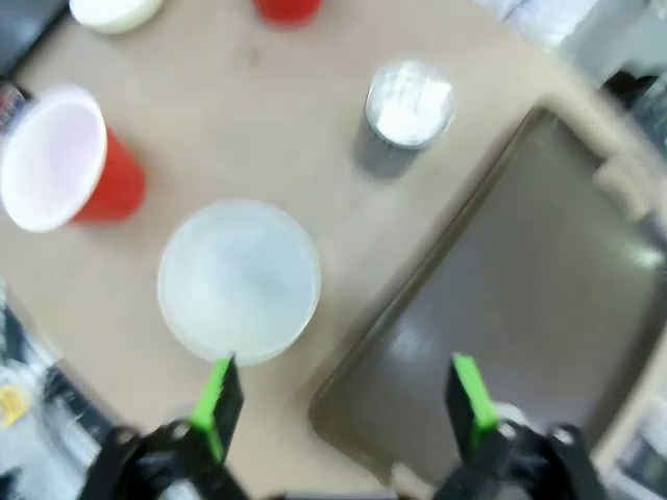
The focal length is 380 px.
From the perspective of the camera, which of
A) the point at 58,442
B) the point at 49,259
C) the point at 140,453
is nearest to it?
the point at 140,453

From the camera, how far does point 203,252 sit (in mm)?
299

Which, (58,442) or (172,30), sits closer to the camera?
(172,30)

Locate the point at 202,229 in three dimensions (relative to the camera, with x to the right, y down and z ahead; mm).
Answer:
(-111, -23, 296)

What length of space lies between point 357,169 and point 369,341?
0.142 metres

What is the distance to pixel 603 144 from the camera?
0.324 meters

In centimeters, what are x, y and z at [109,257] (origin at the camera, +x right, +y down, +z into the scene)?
(-20.5, 0.0, 29.7)

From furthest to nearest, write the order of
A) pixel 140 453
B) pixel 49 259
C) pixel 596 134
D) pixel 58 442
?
pixel 58 442, pixel 596 134, pixel 49 259, pixel 140 453

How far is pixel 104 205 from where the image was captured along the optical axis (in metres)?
0.234

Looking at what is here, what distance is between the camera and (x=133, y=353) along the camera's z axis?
0.972 feet

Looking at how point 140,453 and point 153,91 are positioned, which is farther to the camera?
point 153,91

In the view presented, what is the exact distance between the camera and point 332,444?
0.910 feet

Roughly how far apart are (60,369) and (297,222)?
0.409 m

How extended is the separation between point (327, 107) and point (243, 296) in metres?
0.176

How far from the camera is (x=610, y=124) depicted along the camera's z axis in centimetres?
32.7

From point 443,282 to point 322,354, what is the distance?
0.117 metres

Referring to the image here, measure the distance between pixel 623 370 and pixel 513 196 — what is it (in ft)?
0.768

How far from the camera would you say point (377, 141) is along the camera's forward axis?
218mm

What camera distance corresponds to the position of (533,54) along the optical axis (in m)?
0.325

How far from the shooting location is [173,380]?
0.978ft

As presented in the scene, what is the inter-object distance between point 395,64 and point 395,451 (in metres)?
0.351

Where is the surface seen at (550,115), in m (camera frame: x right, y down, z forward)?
(0.214, -0.144, 0.321)

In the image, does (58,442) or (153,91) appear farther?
(58,442)
